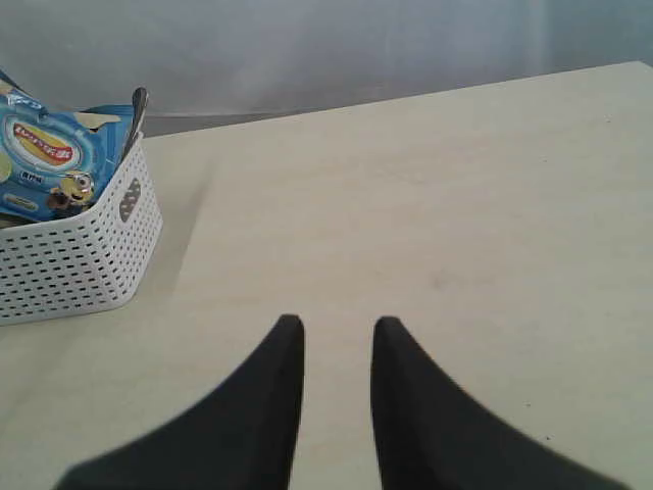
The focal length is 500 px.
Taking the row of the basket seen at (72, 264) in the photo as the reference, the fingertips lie below it.
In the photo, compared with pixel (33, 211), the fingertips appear lower.
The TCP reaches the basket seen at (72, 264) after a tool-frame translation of 18.1 cm left, 8.1 cm down and 23.3 cm forward.
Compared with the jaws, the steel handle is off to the left.
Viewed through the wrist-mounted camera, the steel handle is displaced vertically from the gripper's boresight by 0.9 cm up.
